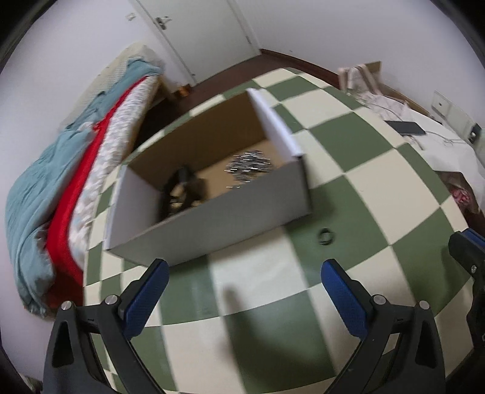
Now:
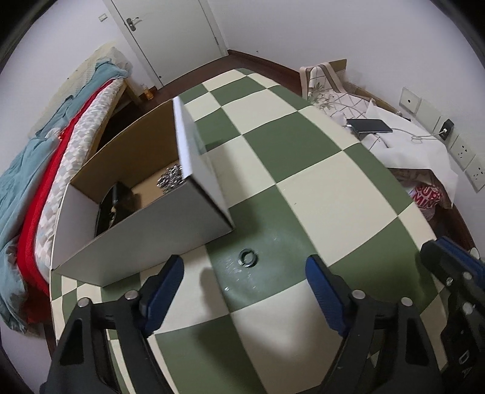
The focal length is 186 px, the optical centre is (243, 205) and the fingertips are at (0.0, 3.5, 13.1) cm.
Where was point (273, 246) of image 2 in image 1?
[347, 227]
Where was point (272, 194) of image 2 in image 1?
[341, 182]
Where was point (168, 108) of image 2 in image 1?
[243, 97]
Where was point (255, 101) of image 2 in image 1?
[312, 99]
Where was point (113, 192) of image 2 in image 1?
[180, 175]
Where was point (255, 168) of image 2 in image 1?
[324, 159]
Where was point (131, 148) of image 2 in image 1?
[201, 132]
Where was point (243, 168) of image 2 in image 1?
[312, 158]
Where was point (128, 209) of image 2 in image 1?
[197, 193]
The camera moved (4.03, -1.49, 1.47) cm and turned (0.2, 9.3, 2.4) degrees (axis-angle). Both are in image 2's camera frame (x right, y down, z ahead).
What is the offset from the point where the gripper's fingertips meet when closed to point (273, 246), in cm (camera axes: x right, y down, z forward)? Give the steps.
In image 1: (347, 227)
Lens distortion: too large to triangulate
Depth by eye ≈ 13.2 cm
Right of the camera = (x - centre x) * depth / focal length = (273 - 243) * 13.2 / 186 = 2.1 cm
Down from the camera = (y - centre y) * depth / focal length = (246 - 205) * 13.2 / 186 = 2.9 cm
Offset = (right, down, depth) - fingertips = (2.1, 2.9, 13.2) - (0.0, 3.5, 13.1) = (2.1, -0.6, 0.1) cm
Between the fingers? maybe
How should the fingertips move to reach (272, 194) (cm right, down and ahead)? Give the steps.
In image 1: (341, 182)
Lens distortion: too large to triangulate
Depth by eye ≈ 15.2 cm
Right of the camera = (x - centre x) * depth / focal length = (272 - 243) * 15.2 / 186 = 2.4 cm
Down from the camera = (y - centre y) * depth / focal length = (194 - 205) * 15.2 / 186 = -0.9 cm
Offset = (right, down, depth) - fingertips = (2.4, -0.9, 15.2) - (0.0, 3.5, 13.1) = (2.4, -4.4, 2.1) cm
Between the fingers? no
